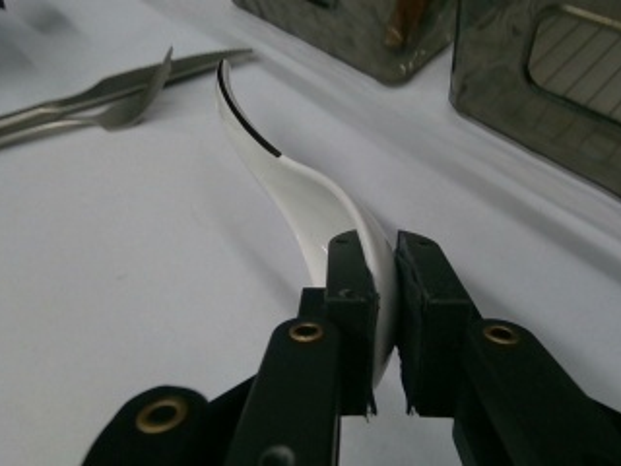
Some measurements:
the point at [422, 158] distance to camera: 182 mm
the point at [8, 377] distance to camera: 176 mm
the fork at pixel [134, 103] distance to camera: 242 mm
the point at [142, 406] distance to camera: 57 mm
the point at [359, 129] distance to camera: 199 mm
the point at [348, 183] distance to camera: 184 mm
